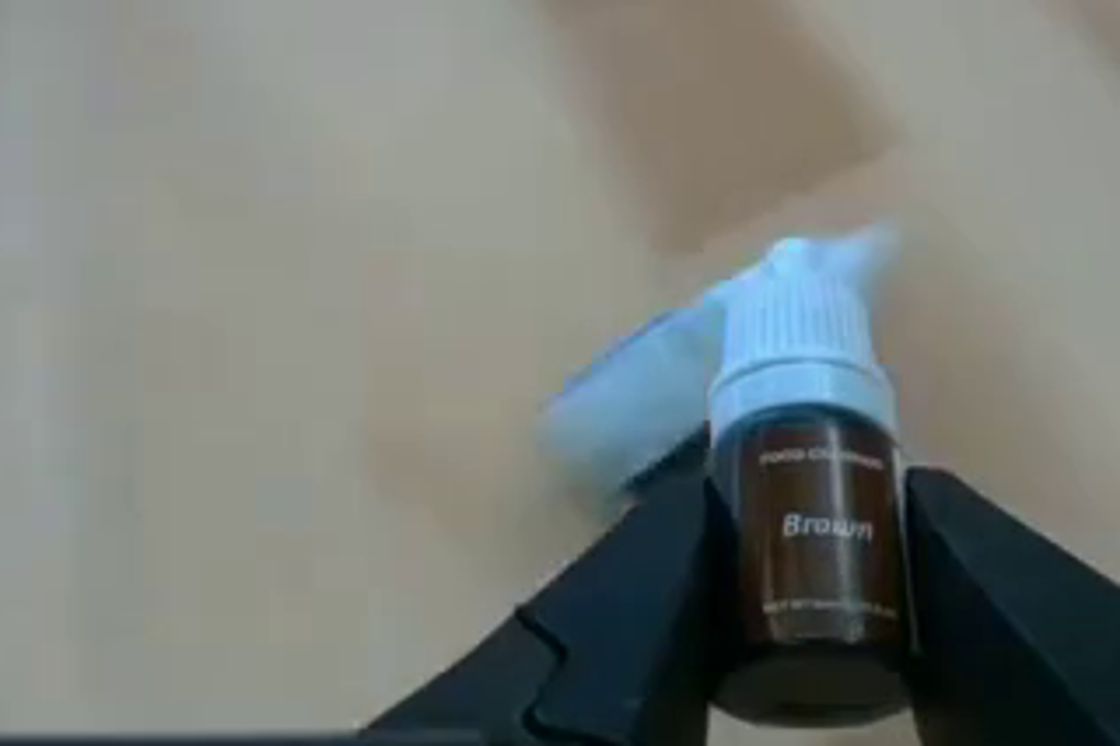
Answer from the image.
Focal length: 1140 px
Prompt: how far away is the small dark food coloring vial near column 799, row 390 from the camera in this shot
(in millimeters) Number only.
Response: 101

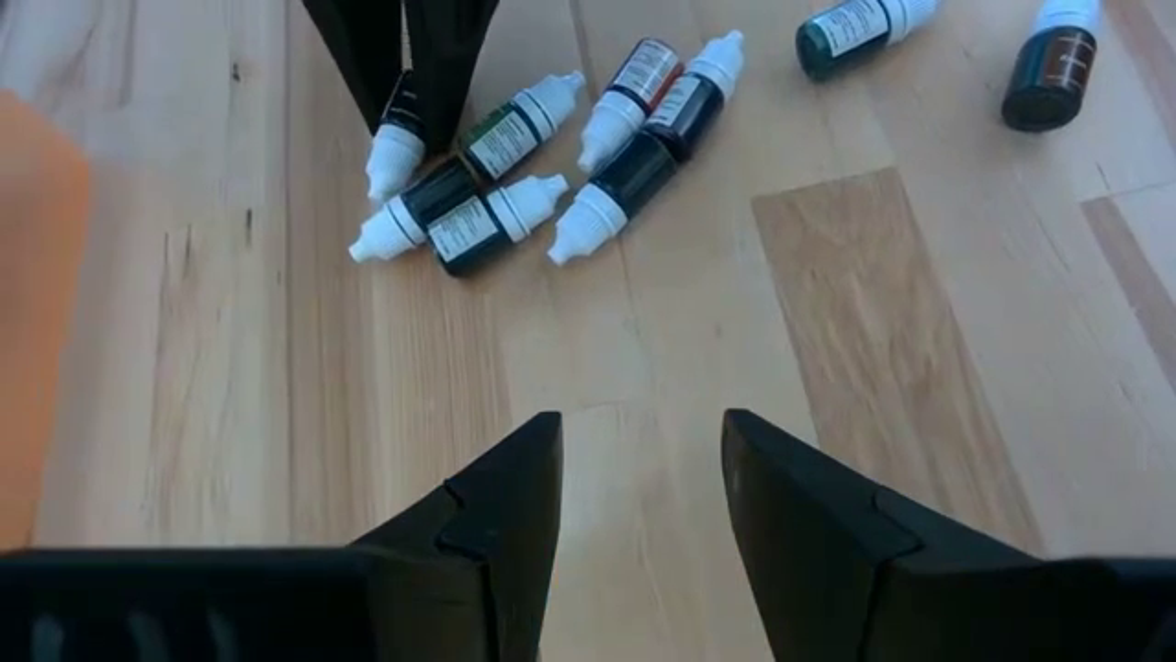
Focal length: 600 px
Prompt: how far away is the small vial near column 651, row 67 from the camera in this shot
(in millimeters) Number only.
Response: 192

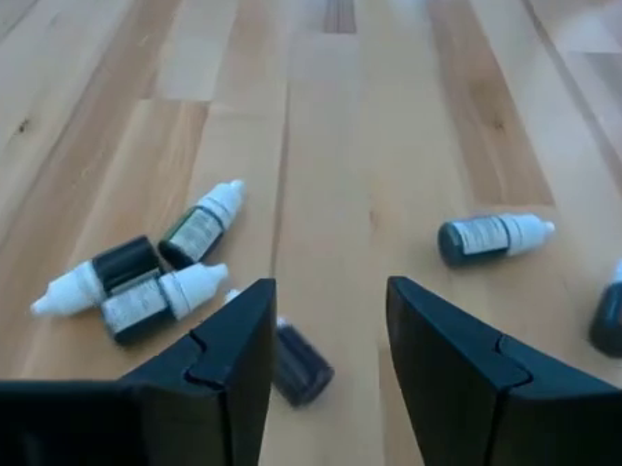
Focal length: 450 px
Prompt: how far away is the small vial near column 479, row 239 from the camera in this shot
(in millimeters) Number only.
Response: 179

